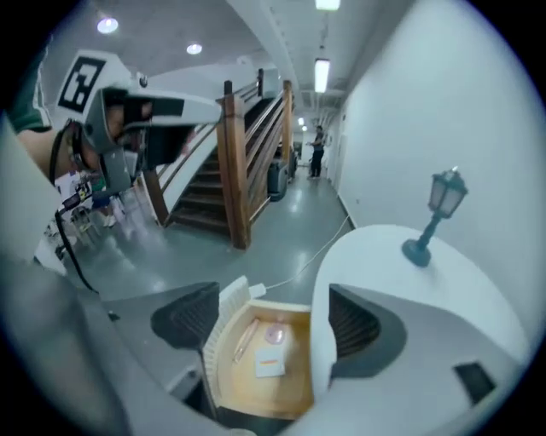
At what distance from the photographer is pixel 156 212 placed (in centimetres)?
148.8

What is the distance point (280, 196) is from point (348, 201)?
119.7 cm

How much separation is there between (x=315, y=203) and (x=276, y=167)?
0.97 meters

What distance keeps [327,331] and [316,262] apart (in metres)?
1.14

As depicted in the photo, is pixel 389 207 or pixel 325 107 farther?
pixel 325 107

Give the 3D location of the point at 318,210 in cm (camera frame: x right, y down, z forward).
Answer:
(73.6, -16.0, 208.3)

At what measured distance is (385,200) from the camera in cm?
89.1

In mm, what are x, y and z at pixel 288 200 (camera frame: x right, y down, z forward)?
(273, -379, 2435)

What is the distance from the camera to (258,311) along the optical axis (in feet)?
0.90

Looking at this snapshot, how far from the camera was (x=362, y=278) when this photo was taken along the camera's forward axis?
17.2 cm

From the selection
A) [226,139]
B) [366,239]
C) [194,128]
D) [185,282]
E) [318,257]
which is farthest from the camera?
[318,257]

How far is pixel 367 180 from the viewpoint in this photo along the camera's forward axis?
50.15 inches

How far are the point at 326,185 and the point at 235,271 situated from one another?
337.9 centimetres

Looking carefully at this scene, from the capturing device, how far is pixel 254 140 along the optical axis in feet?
4.29

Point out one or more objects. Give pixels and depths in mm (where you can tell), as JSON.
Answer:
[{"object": "slim pencil", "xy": [247, 338], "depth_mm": 254}, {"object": "small white box", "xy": [268, 362]}, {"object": "round compact", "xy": [275, 335], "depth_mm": 268}]

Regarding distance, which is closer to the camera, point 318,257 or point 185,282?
point 185,282

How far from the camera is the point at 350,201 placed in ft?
6.02

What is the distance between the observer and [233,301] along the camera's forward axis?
0.756ft
